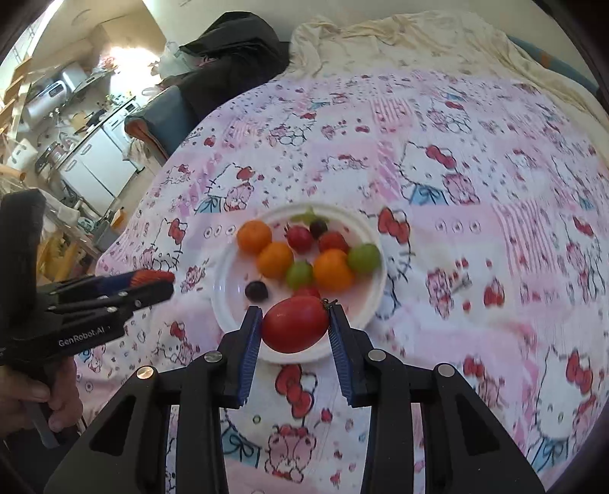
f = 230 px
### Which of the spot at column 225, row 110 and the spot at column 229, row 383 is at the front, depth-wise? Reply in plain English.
Looking at the spot at column 225, row 110 and the spot at column 229, row 383, the camera sits closer to the spot at column 229, row 383.

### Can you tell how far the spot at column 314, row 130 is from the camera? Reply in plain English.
In this image, the depth of the spot at column 314, row 130 is roughly 41.6 centimeters.

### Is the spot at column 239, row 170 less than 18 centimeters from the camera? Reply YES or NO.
NO

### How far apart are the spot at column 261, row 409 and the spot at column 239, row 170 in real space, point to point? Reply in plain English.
Taking depth into account, the spot at column 261, row 409 and the spot at column 239, row 170 are 38.1 centimeters apart.

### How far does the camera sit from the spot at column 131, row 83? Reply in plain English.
Measured from the camera, the spot at column 131, row 83 is 176.1 centimeters away.

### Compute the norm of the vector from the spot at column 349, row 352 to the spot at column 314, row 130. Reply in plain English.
The spot at column 349, row 352 and the spot at column 314, row 130 sit about 43.5 centimeters from each other.

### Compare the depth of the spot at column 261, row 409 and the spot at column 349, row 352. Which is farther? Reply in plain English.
From the camera's viewpoint, the farther of the spot at column 261, row 409 and the spot at column 349, row 352 is the spot at column 261, row 409.

